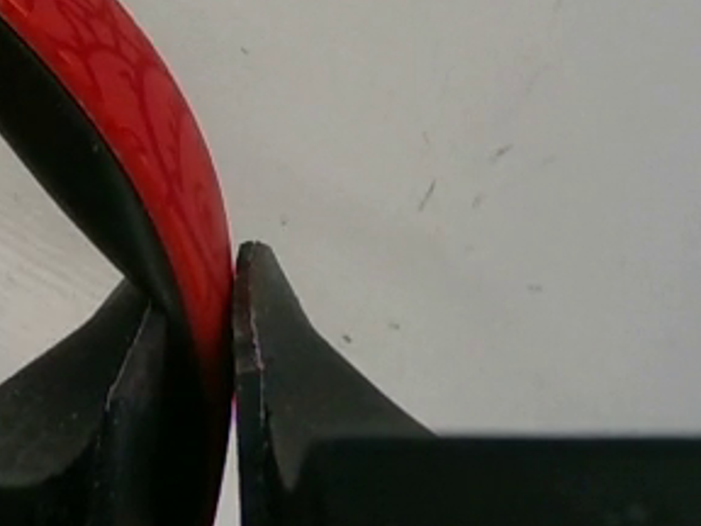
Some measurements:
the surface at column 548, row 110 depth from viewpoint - 43 centimeters
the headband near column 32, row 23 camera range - 10 centimeters
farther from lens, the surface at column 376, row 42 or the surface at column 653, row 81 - the surface at column 653, row 81
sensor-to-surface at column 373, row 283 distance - 39 centimeters
